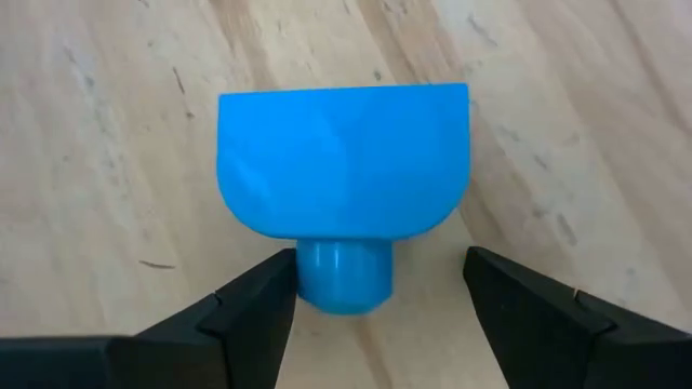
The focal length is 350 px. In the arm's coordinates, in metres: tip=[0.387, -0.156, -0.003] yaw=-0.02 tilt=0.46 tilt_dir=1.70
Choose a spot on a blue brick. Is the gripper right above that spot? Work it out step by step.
Blue brick: at (345, 162)
Spot straight below the gripper: (381, 259)
Error right in the picture ≈ -0.008 m
Error up in the picture ≈ 0.024 m
Picture right, in the arm's axes = (cos(yaw), sin(yaw)) = (cos(-0.02), sin(-0.02)) = (1.000, -0.020)
Picture up, in the arm's axes = (-sin(yaw), cos(yaw)) = (0.020, 1.000)
Move = error right * picture right + error up * picture up = -0.008 * (1.000, -0.020) + 0.024 * (0.020, 1.000) = (-0.008, 0.024) m
Goal = tip + move = (0.387, -0.156) + (-0.008, 0.024) = (0.379, -0.132) m
Length of the move = sqrt((-0.008)^2 + 0.024^2) = 0.025 m
Lined up (within 0.02 m)? 0.025 >= 0.02, so no
